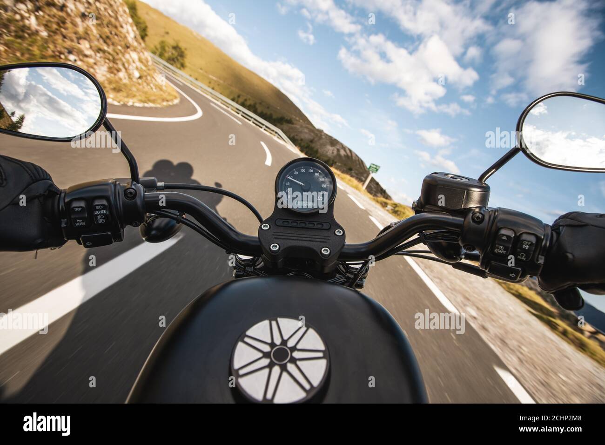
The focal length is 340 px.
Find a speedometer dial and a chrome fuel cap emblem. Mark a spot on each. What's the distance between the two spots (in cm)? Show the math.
Speedometer dial: pixel (305, 185), depth ≈ 57.3 cm
Chrome fuel cap emblem: pixel (280, 361), depth ≈ 31.8 cm
Gap across the image ≈ 19.4 cm
Depth gap = 57.3 - 31.8 = 25.5 cm
Straight-line distance = √(gap across the image² + depth gap²) = √(19.4² + 25.5²) = 32.0 cm
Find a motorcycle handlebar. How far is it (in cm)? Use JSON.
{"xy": [253, 243], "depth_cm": 48.9}
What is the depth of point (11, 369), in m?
0.591
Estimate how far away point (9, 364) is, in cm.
59.7
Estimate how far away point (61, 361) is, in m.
0.621
